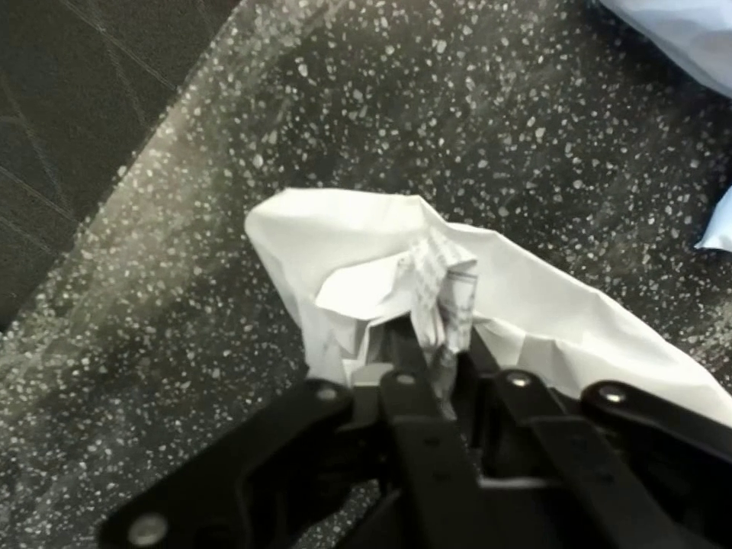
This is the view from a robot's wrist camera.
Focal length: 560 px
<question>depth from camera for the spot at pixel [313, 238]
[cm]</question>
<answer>16.6 cm.</answer>
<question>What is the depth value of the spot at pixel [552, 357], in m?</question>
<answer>0.167 m.</answer>
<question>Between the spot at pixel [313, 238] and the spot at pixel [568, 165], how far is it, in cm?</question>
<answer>8.9 cm.</answer>
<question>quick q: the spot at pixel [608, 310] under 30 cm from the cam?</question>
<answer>Yep.</answer>
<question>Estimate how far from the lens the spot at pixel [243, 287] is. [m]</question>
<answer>0.191 m.</answer>
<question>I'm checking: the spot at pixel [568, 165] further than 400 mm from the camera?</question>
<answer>Nope.</answer>
